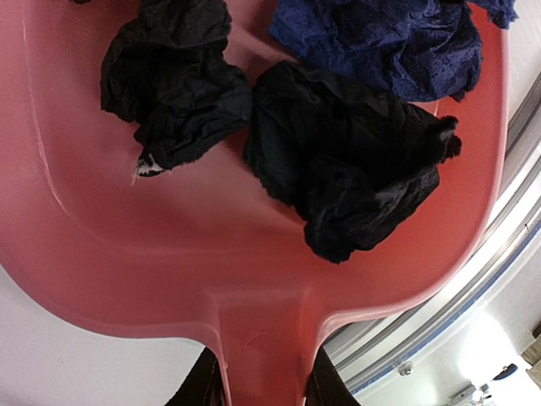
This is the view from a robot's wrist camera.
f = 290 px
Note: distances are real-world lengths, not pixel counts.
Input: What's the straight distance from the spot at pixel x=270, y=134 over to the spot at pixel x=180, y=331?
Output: Around 5 cm
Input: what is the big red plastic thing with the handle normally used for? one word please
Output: sweeping
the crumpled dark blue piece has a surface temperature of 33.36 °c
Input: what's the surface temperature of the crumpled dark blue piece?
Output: 33.36 °c
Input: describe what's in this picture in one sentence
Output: a gripper is holding a red dustpan by its handle, with crumpled black and dark blue pieces of paper or cloth lying in it.
